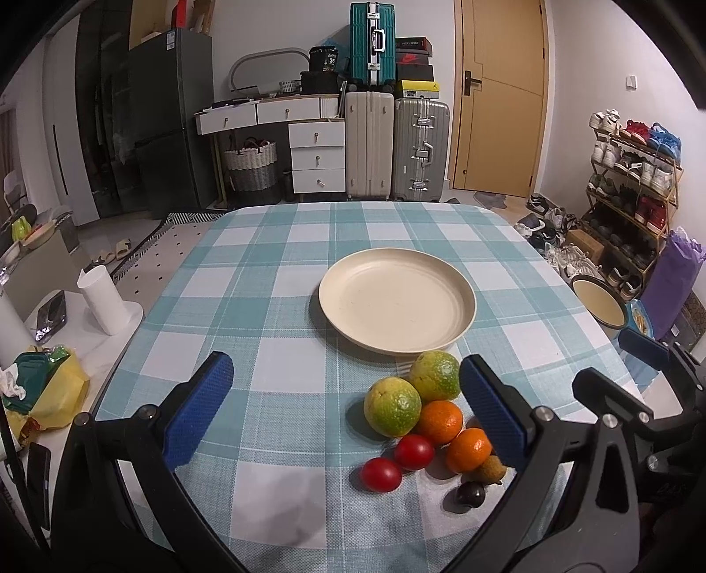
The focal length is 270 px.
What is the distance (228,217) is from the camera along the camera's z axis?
683mm

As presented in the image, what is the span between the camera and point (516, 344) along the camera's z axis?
0.33 metres

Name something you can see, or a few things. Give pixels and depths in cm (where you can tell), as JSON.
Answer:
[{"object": "yellow bag", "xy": [53, 392]}, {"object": "paper roll", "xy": [104, 304]}, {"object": "cream plate", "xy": [397, 300], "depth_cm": 40.6}, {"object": "checked tablecloth", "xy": [265, 309], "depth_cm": 40.0}]

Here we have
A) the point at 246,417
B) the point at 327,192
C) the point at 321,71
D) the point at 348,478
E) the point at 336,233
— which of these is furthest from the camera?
the point at 327,192

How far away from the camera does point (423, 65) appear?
1.43m

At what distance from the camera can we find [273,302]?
41.2cm

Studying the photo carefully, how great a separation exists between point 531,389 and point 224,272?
0.54 metres

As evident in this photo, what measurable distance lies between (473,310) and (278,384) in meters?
0.27

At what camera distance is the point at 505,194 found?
239.3 cm

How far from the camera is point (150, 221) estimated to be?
6.770ft

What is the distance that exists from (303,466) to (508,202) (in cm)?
277.8

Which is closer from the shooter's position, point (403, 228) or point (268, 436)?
point (268, 436)

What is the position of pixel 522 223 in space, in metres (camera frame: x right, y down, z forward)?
(1.409, -0.430, 1.822)

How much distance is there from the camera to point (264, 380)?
30.0 centimetres

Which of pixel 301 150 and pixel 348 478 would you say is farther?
pixel 301 150

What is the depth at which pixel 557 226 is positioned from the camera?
5.665 feet

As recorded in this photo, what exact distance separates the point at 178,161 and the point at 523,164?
10.761 feet

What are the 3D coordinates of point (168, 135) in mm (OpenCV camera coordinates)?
(-1534, -1225, 1726)
